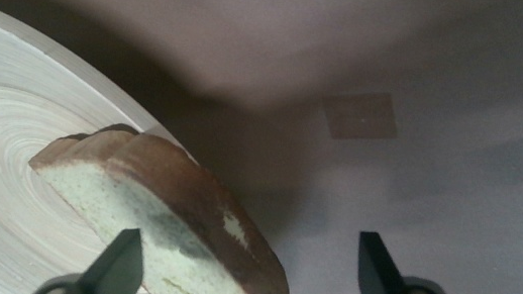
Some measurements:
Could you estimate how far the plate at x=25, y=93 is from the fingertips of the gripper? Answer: approx 5.8 inches
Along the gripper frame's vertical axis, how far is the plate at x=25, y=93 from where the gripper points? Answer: Move 2.3 inches up.
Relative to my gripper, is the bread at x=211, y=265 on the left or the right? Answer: Left, that's it.
